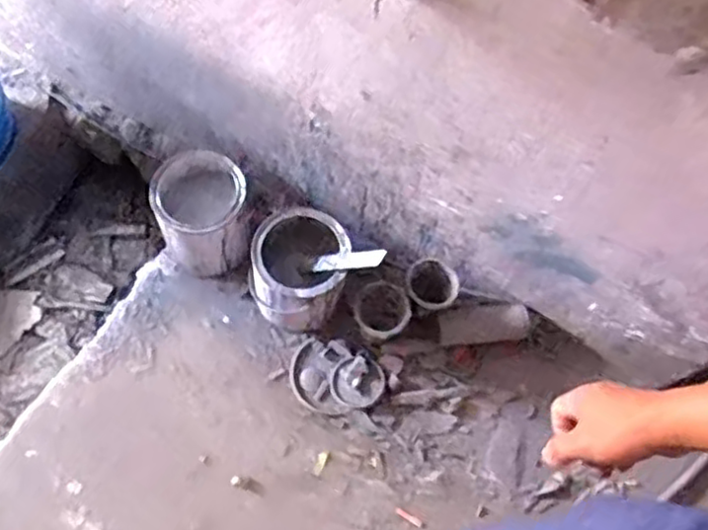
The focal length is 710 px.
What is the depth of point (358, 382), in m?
1.280
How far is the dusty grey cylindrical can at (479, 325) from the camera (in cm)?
130.3
